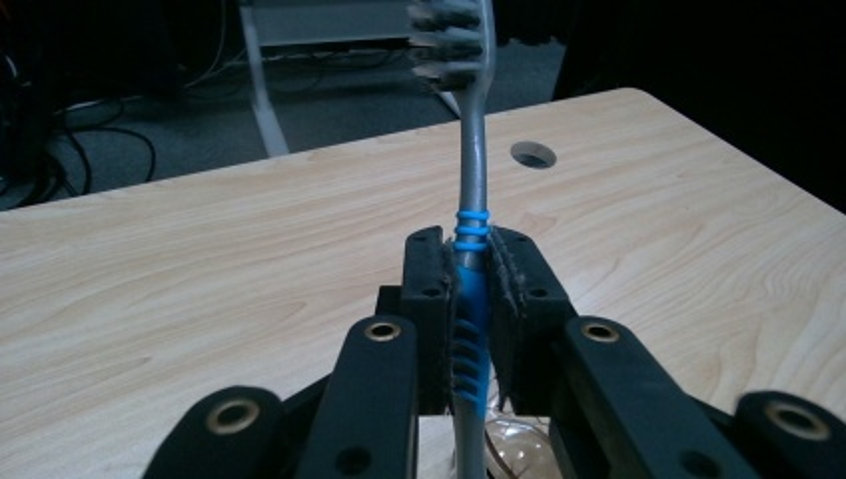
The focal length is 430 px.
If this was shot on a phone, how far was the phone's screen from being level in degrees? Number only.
44

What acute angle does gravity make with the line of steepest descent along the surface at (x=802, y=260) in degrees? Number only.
90

